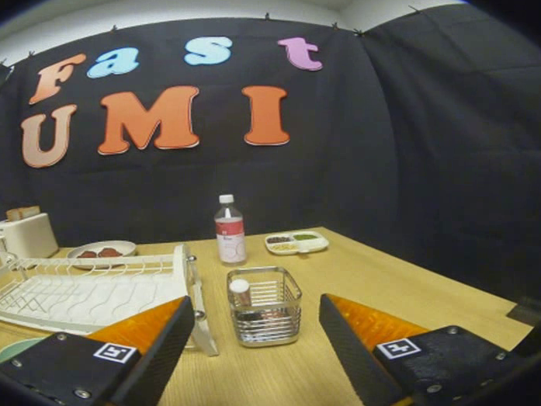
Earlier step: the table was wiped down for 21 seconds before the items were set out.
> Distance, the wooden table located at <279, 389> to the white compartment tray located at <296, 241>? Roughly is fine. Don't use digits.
Fifty centimetres.
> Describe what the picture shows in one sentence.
A two-jawed gripper faces a wooden table with a dish rack, a wire basket, a bottle, a toaster and some food, in front of a black cloth backdrop with colourful letters.
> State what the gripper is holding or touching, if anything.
The gripper isn't holding anything.
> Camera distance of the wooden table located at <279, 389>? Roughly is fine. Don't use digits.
Eighteen centimetres.
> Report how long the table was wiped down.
21 seconds
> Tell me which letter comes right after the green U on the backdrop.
The U is orange-pink, not green; M follows it.
